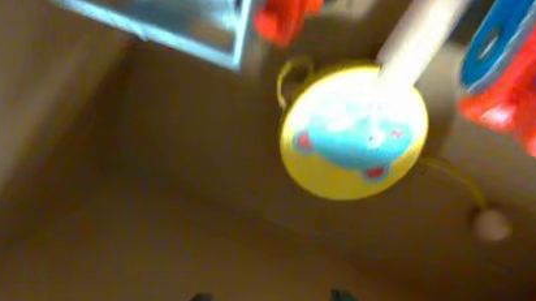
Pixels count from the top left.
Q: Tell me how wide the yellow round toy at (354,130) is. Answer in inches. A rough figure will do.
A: 2 in.
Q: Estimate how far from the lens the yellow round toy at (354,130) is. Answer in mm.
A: 138 mm.
